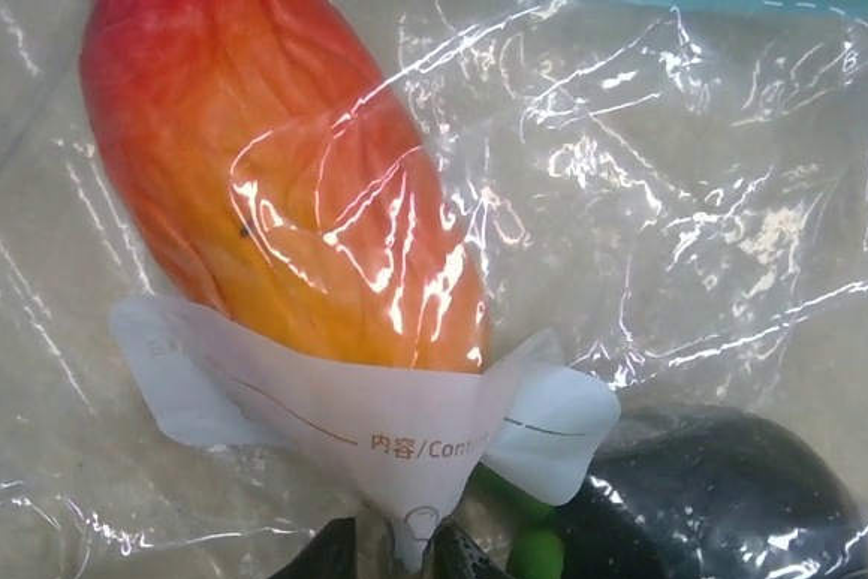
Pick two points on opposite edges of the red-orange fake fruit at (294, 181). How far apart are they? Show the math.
Physical size ≈ 5.2 cm
Opposite edges: (153, 253), (412, 123)
Size in pixels = √((412 − 153)² + (253 − 123)²) = 290 px
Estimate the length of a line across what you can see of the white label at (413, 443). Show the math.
Physical size ≈ 9.1 cm
Opposite edges: (157, 419), (589, 461)
Size in pixels = √((589 − 157)² + (461 − 419)²) = 434 px
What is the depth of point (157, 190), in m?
0.108
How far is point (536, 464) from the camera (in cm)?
12.9
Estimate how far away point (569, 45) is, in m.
0.150
